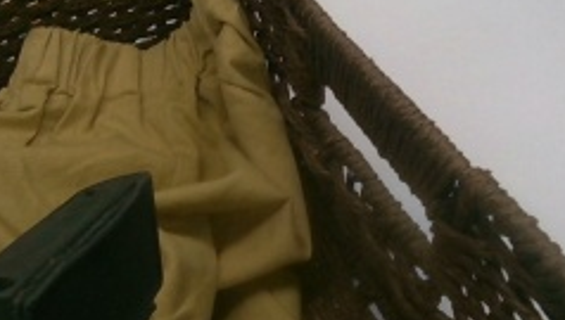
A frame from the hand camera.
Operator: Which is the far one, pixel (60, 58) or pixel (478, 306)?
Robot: pixel (60, 58)
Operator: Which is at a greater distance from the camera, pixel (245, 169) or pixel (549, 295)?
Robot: pixel (245, 169)
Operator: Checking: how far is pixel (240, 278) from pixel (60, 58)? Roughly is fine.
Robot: 161 mm
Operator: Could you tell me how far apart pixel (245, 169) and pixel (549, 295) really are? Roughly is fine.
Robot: 122 mm
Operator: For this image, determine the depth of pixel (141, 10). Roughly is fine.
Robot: 315 mm
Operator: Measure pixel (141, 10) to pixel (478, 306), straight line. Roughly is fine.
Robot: 254 mm
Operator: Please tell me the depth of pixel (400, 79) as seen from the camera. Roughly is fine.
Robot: 315 mm
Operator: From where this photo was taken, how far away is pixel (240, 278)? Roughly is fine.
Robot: 209 mm
